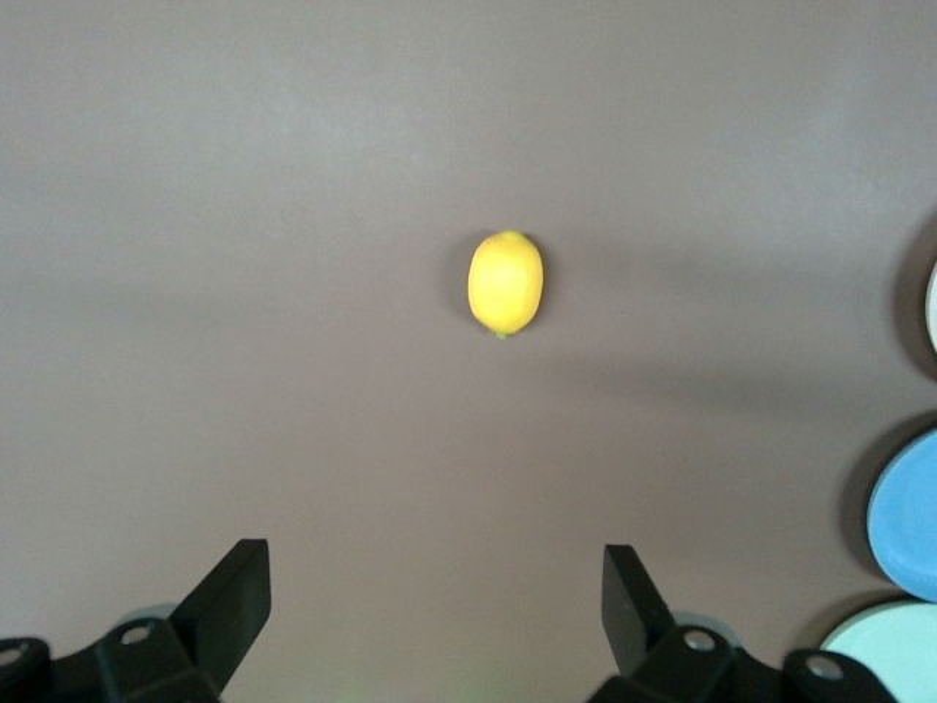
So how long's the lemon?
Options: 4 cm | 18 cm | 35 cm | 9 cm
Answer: 9 cm
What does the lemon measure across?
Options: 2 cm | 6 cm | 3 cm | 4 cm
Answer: 6 cm
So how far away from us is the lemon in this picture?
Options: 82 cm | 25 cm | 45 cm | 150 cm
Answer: 45 cm
